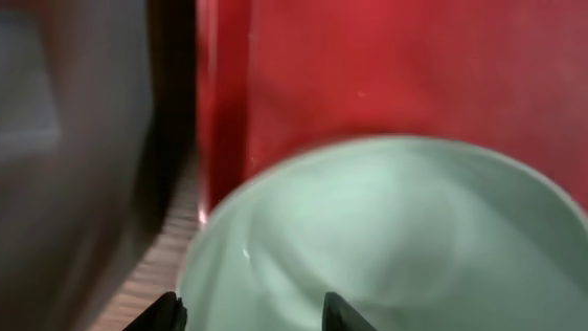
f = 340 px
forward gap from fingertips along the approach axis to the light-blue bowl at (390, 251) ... 0.05 m
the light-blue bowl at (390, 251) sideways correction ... Right by 0.06 m
